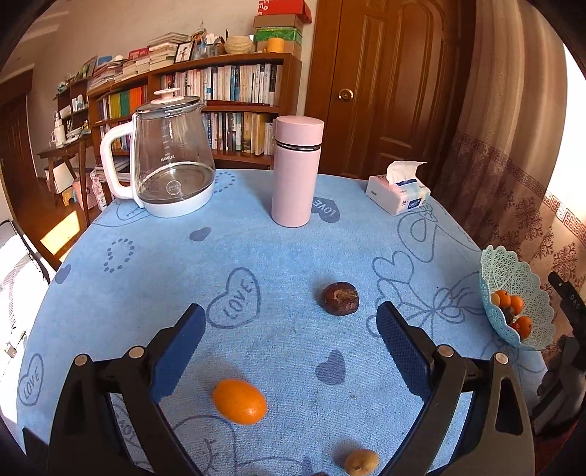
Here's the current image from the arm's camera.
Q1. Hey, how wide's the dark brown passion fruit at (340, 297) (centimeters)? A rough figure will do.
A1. 4

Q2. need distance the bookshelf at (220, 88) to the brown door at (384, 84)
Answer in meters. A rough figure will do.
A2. 0.82

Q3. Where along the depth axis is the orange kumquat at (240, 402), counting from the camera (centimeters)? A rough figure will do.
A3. 13

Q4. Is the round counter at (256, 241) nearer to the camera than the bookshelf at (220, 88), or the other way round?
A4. round counter

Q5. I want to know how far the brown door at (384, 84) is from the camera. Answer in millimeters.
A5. 851

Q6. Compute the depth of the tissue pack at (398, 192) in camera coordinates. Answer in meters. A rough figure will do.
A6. 0.39

